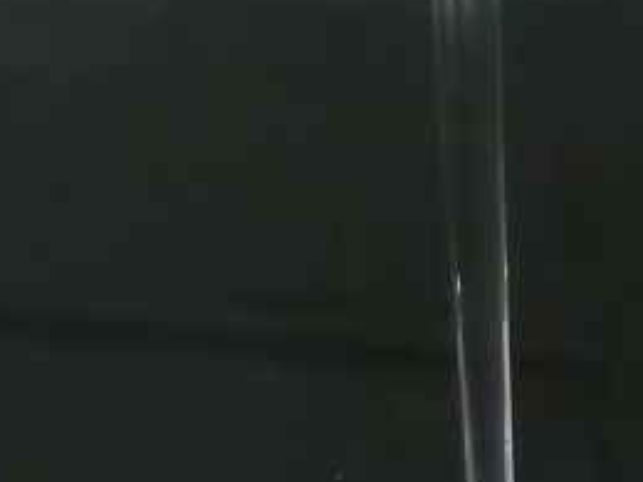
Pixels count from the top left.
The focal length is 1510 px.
point (290, 18) vs point (290, 421) closest: Point (290, 421)
sensor-to-point (621, 337) distance: 0.637 m
point-to-point distance point (290, 18)–point (273, 374): 0.287 m
point (528, 149) camera distance: 0.744 m
Euclidean point (295, 273)–point (290, 421): 0.091 m
